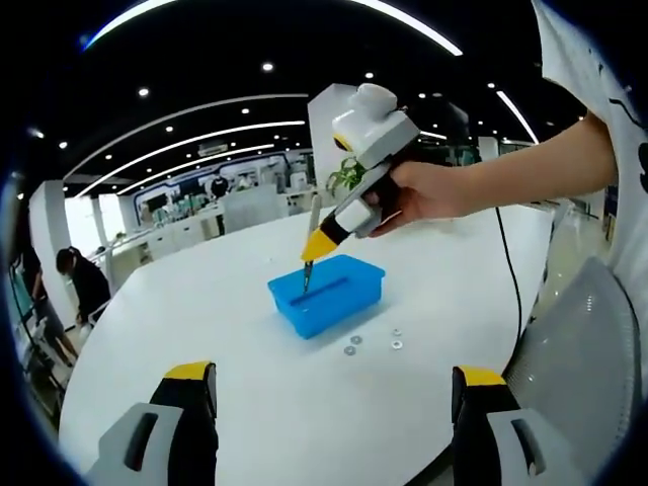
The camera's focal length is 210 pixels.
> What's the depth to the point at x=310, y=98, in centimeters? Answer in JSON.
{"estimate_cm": 295.9}
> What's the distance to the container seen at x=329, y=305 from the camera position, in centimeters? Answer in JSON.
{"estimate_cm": 30.0}
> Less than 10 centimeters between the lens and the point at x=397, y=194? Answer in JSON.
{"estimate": false}
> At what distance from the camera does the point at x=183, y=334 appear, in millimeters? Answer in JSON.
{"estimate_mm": 316}
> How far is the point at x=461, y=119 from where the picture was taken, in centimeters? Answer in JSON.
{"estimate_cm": 139.8}
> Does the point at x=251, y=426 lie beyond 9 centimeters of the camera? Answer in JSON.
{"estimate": true}
